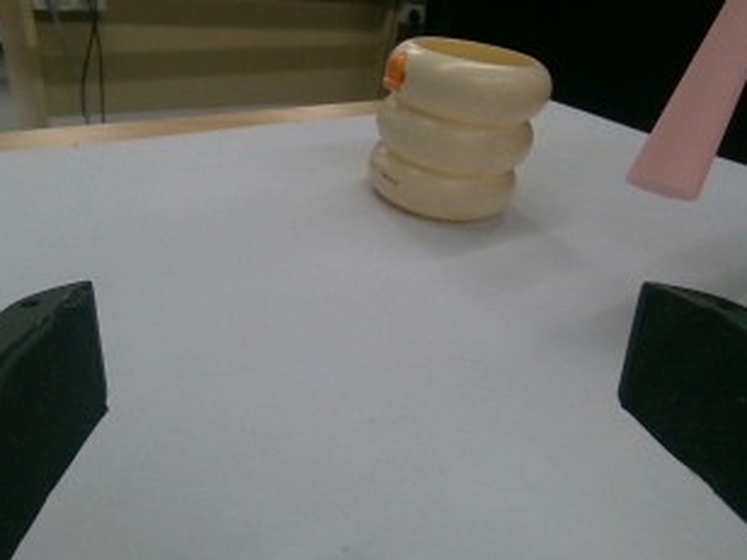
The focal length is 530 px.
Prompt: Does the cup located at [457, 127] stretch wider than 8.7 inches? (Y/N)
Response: N.

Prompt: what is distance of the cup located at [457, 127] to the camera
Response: Roughly 31.5 centimeters.

